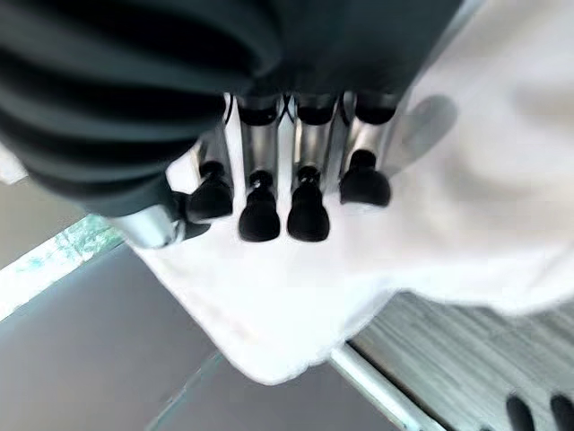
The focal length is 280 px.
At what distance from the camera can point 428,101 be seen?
13.4 centimetres

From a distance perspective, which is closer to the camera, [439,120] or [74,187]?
[74,187]

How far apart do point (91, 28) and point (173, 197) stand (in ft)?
0.190

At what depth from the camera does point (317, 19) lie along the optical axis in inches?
2.43

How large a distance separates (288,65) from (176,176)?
19.2cm

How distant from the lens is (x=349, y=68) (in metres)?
0.074

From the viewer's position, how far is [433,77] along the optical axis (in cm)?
12.8

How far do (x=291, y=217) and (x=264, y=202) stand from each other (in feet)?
0.044

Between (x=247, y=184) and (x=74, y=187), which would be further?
(x=247, y=184)

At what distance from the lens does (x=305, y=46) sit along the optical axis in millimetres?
65

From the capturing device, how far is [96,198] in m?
0.075

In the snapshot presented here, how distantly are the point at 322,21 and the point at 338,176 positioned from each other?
0.066 m

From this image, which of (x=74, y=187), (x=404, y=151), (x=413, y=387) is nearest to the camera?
(x=74, y=187)

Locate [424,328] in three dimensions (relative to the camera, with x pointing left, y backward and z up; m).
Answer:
(-0.462, -0.869, -0.303)

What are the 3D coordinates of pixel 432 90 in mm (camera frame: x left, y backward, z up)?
(-73, -131, 64)

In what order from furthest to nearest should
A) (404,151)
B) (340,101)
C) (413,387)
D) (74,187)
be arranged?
(413,387)
(404,151)
(340,101)
(74,187)

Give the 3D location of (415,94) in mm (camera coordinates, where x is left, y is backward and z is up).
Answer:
(-68, -135, 64)

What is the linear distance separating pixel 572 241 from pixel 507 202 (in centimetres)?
2.7

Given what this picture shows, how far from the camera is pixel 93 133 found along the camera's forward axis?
0.061 metres

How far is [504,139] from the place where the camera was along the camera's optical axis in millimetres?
121

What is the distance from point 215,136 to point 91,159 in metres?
0.053

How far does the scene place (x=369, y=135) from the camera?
3.98 inches
